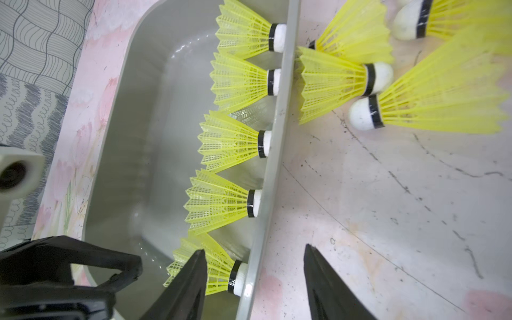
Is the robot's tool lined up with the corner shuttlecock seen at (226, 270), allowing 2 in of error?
no
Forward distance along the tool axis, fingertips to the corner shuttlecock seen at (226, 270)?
2 in
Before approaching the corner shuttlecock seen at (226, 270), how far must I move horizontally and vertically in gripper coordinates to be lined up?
left 1 in / down 3 in
